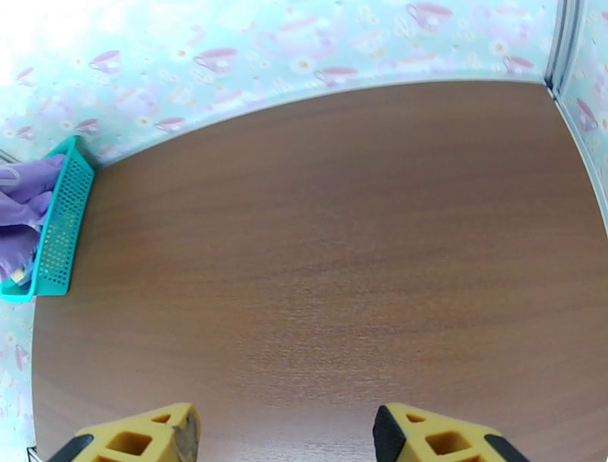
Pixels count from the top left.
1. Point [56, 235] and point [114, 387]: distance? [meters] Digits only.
0.302
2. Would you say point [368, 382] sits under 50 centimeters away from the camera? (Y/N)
Y
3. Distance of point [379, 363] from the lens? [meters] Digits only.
0.309
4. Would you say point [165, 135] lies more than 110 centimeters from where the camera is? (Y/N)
N
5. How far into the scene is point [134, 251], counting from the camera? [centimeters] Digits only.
47.0
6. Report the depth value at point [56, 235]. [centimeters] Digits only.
47.0
